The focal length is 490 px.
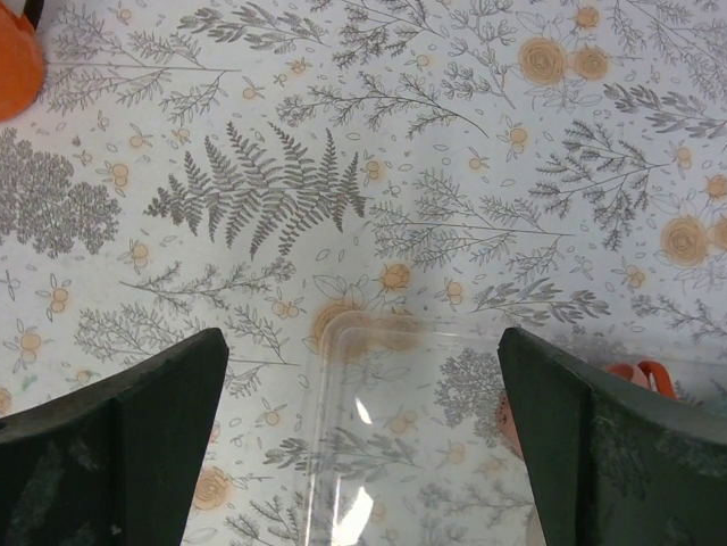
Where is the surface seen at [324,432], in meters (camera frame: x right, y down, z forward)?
(-0.028, 0.113, 0.346)

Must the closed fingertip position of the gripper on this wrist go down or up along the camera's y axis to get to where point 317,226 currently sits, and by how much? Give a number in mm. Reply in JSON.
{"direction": "up", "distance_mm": 53}

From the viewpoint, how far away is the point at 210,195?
0.355 metres

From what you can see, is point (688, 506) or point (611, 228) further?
point (611, 228)

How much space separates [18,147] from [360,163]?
0.243 metres

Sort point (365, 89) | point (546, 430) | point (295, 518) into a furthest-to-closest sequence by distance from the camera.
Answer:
1. point (365, 89)
2. point (295, 518)
3. point (546, 430)

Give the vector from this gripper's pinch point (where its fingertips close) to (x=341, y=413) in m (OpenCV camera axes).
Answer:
(-0.015, 0.080, 0.199)

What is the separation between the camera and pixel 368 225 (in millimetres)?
364

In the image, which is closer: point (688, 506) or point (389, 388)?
point (688, 506)

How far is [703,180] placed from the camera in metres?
0.393

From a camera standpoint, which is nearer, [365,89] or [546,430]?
[546,430]

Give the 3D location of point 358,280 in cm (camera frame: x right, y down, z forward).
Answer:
(-0.4, 0.6, 35.9)

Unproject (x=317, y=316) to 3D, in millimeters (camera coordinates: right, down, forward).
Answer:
(-33, 32, 354)

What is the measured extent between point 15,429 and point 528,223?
0.356 m

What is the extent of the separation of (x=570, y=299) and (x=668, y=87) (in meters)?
0.196

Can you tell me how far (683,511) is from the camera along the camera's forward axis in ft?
0.212

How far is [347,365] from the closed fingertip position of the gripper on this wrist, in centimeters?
20.8

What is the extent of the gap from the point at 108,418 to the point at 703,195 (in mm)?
451

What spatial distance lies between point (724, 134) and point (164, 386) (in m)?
0.468

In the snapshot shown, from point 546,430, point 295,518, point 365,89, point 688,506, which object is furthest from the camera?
point 365,89

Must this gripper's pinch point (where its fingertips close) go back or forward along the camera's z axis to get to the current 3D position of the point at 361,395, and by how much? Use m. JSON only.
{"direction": "forward", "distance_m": 0.202}

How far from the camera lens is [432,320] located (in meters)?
0.361

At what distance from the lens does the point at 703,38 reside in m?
0.405

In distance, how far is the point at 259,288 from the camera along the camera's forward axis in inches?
13.85

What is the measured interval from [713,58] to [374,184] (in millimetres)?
307

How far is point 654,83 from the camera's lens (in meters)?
0.397

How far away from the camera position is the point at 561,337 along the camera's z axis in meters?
0.369
